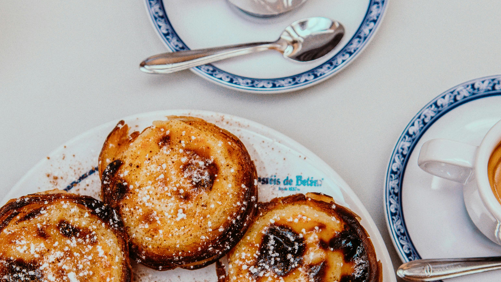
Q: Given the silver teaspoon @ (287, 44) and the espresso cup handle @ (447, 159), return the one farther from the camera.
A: The silver teaspoon is the more distant one.
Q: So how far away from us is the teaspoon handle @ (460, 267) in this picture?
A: Roughly 32.4 cm from the viewpoint.
